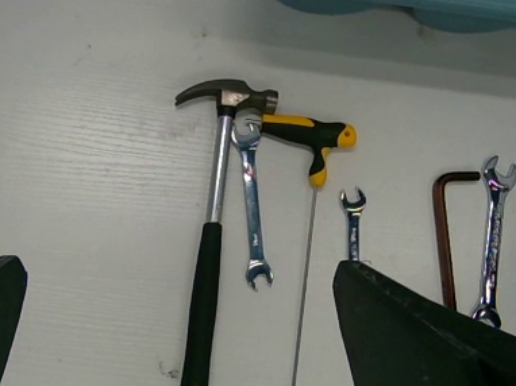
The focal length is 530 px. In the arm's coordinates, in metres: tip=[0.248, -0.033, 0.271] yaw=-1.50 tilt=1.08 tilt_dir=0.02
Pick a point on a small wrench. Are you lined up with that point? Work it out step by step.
Small wrench: pixel (353, 222)
Where the gripper would land, going straight down: (160, 297)
Error right in the image ~ 0.152 m
Error up in the image ~ 0.060 m
Image right, in the arm's axes = (cos(yaw), sin(yaw)) = (cos(-1.50), sin(-1.50)) = (0.071, -0.997)
Image up, in the arm's axes = (-sin(yaw), cos(yaw)) = (0.997, 0.071)
Move = error right * image right + error up * image up = 0.152 * (0.071, -0.997) + 0.060 * (0.997, 0.071) = (0.071, -0.147) m
Target = tip + move = (0.248, -0.033) + (0.071, -0.147) = (0.319, -0.180) m
Length of the move = sqrt(0.071**2 + (-0.147)**2) = 0.163 m
Lined up (within 0.02 m)? 0.163 >= 0.02, so no
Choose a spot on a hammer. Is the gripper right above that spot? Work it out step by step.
Hammer: pixel (211, 269)
Where the gripper would land, going straight down: (160, 297)
Error right in the image ~ 0.038 m
Error up in the image ~ 0.020 m
Image right, in the arm's axes = (cos(yaw), sin(yaw)) = (cos(-1.50), sin(-1.50)) = (0.071, -0.997)
Image up, in the arm's axes = (-sin(yaw), cos(yaw)) = (0.997, 0.071)
Move = error right * image right + error up * image up = 0.038 * (0.071, -0.997) + 0.020 * (0.997, 0.071) = (0.023, -0.036) m
Target = tip + move = (0.248, -0.033) + (0.023, -0.036) = (0.271, -0.069) m
Length of the move = sqrt(0.023**2 + (-0.036)**2) = 0.043 m
Lined up (within 0.02 m)? 0.043 >= 0.02, so no
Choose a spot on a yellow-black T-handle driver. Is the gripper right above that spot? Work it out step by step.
Yellow-black T-handle driver: pixel (318, 135)
Where the gripper would land, going straight down: (160, 297)
Error right in the image ~ 0.121 m
Error up in the image ~ 0.126 m
Image right, in the arm's axes = (cos(yaw), sin(yaw)) = (cos(-1.50), sin(-1.50)) = (0.071, -0.997)
Image up, in the arm's axes = (-sin(yaw), cos(yaw)) = (0.997, 0.071)
Move = error right * image right + error up * image up = 0.121 * (0.071, -0.997) + 0.126 * (0.997, 0.071) = (0.134, -0.112) m
Target = tip + move = (0.248, -0.033) + (0.134, -0.112) = (0.382, -0.145) m
Length of the move = sqrt(0.134**2 + (-0.112)**2) = 0.175 m
Lined up (within 0.02 m)? 0.175 >= 0.02, so no
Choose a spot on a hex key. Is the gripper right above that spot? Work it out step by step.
Hex key: pixel (443, 228)
Where the gripper would land, going straight down: (160, 297)
Error right in the image ~ 0.226 m
Error up in the image ~ 0.055 m
Image right, in the arm's axes = (cos(yaw), sin(yaw)) = (cos(-1.50), sin(-1.50)) = (0.071, -0.997)
Image up, in the arm's axes = (-sin(yaw), cos(yaw)) = (0.997, 0.071)
Move = error right * image right + error up * image up = 0.226 * (0.071, -0.997) + 0.055 * (0.997, 0.071) = (0.071, -0.221) m
Target = tip + move = (0.248, -0.033) + (0.071, -0.221) = (0.319, -0.254) m
Length of the move = sqrt(0.071**2 + (-0.221)**2) = 0.232 m
Lined up (within 0.02 m)? 0.232 >= 0.02, so no
